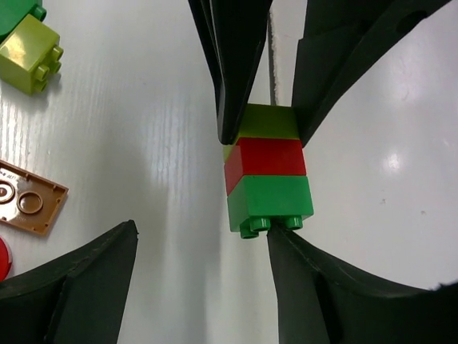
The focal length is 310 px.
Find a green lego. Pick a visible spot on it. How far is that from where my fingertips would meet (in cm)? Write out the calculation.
Where the fingertips would meet: at (201, 231), depth ≈ 14.9 cm
Green lego: at (30, 54), depth ≈ 17.6 cm
Forward = object depth - fingertip depth = 17.6 - 14.9 = 2.7 cm
Right of the fingertips ≈ -9.8 cm
Down from the fingertips ≈ -9.7 cm
Distance = sqrt(forward^2 + right^2 + down^2) = sqrt(2.7^2 + (-9.8)^2 + (-9.7)^2) = 14.1 cm
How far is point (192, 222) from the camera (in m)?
0.241
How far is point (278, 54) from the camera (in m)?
0.315
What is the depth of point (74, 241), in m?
0.198
